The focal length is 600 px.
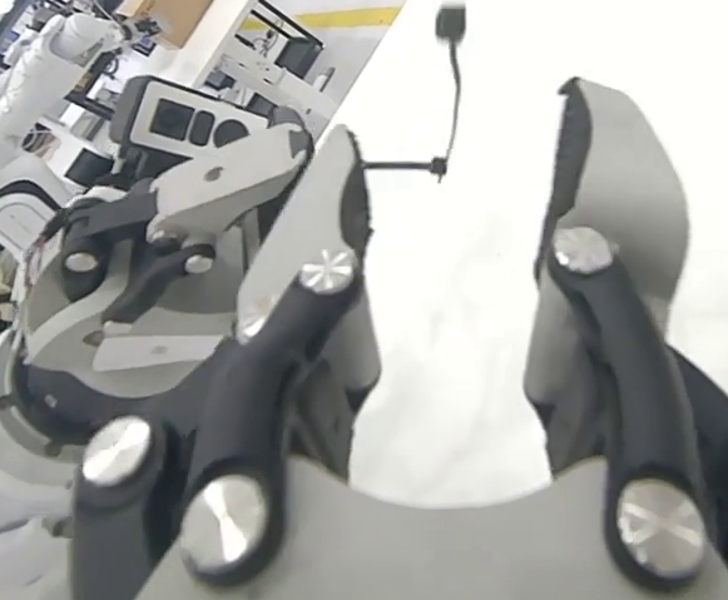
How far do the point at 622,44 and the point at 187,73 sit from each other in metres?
1.317

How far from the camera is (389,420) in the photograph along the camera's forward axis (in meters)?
0.406

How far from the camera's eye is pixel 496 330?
35.7 centimetres

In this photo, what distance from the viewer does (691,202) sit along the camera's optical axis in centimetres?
27.4

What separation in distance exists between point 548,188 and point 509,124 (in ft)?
0.245

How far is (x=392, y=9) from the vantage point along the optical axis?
1.946 meters

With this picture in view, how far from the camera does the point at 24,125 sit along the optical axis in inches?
53.13

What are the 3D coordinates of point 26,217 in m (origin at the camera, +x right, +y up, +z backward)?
(-0.820, 0.229, -1.562)

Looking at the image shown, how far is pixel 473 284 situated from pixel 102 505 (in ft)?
1.056

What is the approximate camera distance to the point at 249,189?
212 millimetres

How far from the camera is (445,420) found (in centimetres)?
36.8

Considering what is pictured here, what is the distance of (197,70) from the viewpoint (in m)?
1.374

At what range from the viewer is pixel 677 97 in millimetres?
295

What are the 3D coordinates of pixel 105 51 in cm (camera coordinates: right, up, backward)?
(-57.4, 56.3, -128.4)

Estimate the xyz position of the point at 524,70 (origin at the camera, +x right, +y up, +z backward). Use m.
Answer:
(0.128, 0.177, -0.404)

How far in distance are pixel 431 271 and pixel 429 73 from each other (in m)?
0.211
